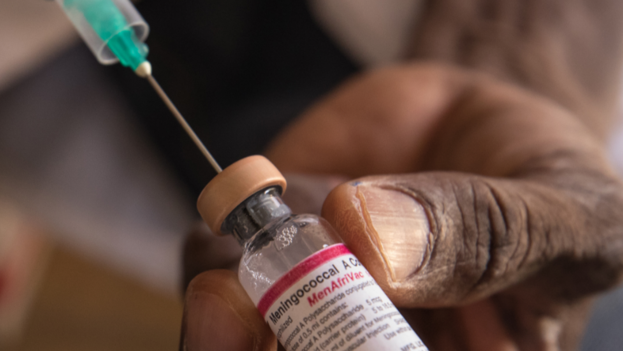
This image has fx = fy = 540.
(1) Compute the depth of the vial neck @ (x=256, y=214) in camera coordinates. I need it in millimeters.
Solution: 87mm
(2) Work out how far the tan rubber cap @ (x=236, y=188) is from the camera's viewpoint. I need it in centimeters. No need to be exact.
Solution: 8cm
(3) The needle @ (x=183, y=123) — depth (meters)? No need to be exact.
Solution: 0.09m
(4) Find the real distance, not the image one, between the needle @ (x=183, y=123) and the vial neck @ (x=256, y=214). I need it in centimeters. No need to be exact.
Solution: 2cm
